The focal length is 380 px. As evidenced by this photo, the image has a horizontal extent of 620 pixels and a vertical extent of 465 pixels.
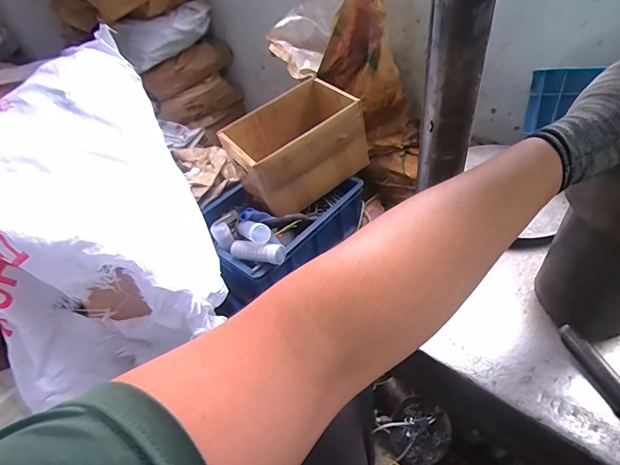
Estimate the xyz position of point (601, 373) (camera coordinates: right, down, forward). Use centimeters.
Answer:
(35.1, 17.0, 41.9)

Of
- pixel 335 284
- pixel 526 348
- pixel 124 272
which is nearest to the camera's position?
pixel 335 284

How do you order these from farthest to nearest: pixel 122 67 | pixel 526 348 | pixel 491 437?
1. pixel 122 67
2. pixel 491 437
3. pixel 526 348

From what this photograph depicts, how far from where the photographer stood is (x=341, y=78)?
43.24 inches

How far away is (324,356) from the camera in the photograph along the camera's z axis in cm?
21.0

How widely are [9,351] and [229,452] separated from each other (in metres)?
0.710

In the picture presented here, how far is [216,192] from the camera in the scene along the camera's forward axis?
3.530ft

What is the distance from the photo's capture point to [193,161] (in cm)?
117.7

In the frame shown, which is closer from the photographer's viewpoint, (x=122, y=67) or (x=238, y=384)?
(x=238, y=384)

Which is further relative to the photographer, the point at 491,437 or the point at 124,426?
the point at 491,437

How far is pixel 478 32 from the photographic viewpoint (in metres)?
0.368

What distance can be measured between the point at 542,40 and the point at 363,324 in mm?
970

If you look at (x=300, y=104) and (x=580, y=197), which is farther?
(x=300, y=104)

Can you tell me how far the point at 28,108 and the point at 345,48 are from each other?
0.747 m

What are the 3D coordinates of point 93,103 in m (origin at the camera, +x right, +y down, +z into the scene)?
(-0.490, -0.295, 0.912)

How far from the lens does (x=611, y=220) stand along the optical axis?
1.127ft

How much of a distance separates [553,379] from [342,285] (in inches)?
15.18

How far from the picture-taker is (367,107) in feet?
3.499

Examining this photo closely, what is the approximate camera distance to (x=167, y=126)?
61.16 inches

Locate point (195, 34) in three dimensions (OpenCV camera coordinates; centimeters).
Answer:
(-40.1, -71.0, 139.3)

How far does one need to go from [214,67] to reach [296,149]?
883 mm

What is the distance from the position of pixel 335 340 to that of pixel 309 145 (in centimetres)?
72.2

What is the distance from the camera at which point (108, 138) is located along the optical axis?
978mm
